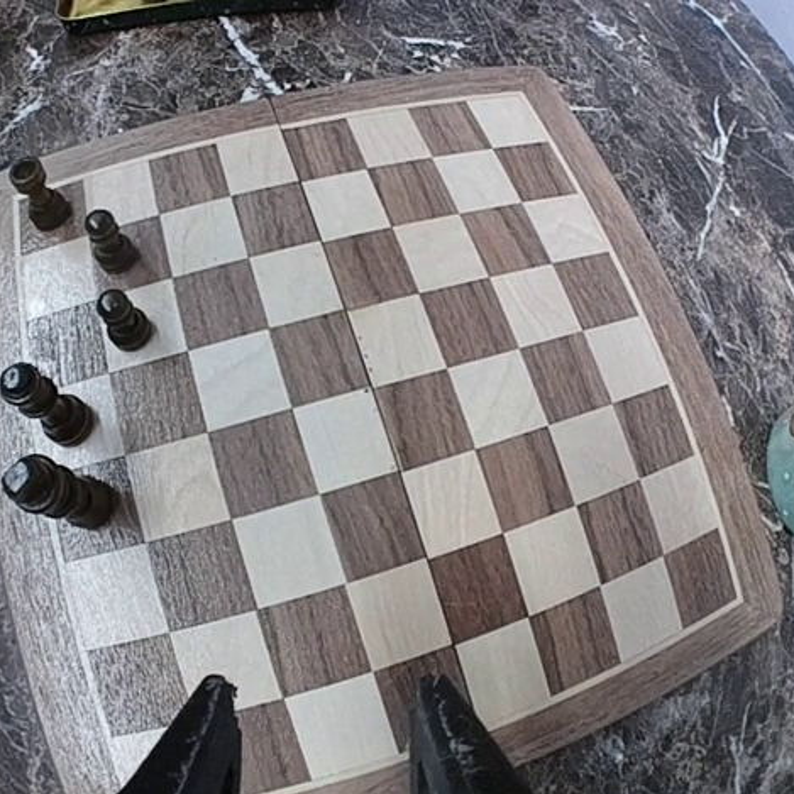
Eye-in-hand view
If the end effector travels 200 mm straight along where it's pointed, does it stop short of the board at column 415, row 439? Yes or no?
no
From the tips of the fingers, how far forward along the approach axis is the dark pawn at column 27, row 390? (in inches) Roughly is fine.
3 in in the pointing direction.
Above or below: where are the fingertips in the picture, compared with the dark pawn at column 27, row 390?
In the picture, the fingertips are below the dark pawn at column 27, row 390.
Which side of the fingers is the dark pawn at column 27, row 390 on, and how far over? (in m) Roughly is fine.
Estimate: 0.08 m to the left.
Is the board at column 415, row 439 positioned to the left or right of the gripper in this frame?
Right.
